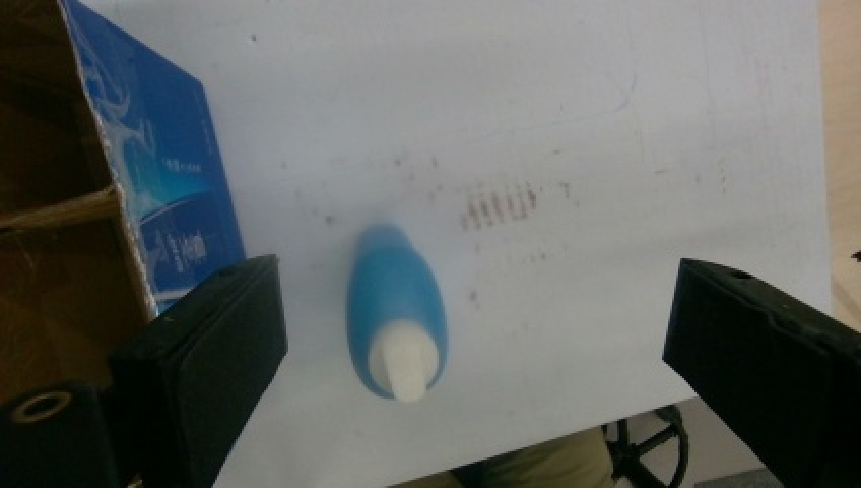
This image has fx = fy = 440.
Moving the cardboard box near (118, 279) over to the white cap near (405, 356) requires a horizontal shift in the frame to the right.
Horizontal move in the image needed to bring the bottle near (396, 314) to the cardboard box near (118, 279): left.
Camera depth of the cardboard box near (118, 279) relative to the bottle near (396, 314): farther.
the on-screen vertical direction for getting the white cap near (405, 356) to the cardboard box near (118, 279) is up
